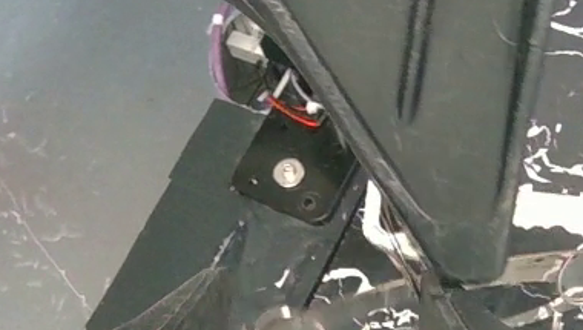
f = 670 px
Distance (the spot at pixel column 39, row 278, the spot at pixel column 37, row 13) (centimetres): 22.0
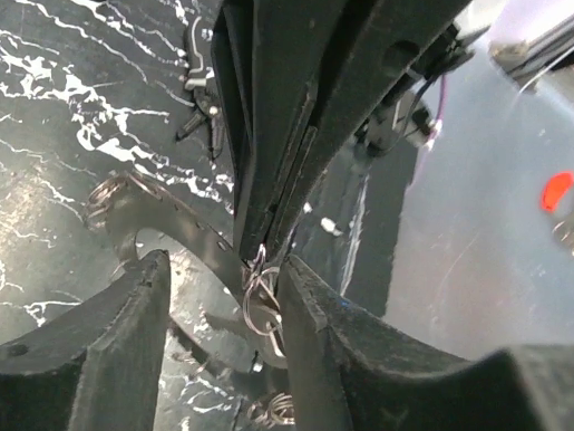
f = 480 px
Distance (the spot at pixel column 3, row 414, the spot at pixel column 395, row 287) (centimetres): 49.5
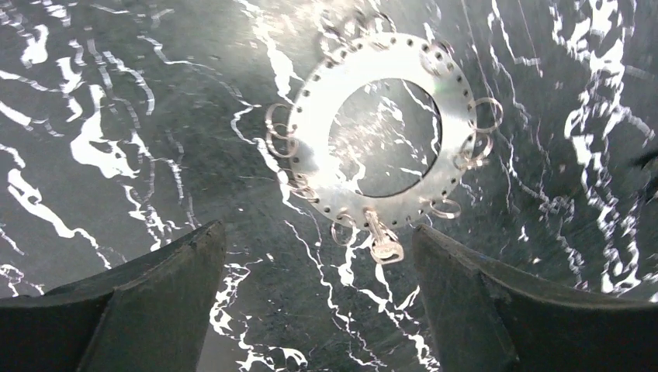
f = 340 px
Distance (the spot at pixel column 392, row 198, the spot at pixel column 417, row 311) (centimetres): 11.4
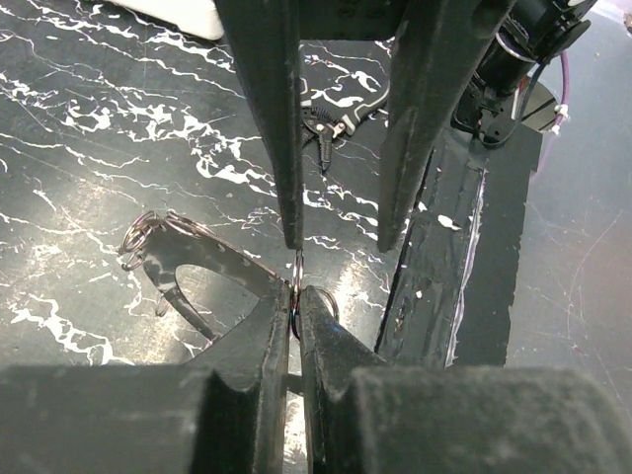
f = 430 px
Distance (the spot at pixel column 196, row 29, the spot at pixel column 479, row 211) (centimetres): 36.4
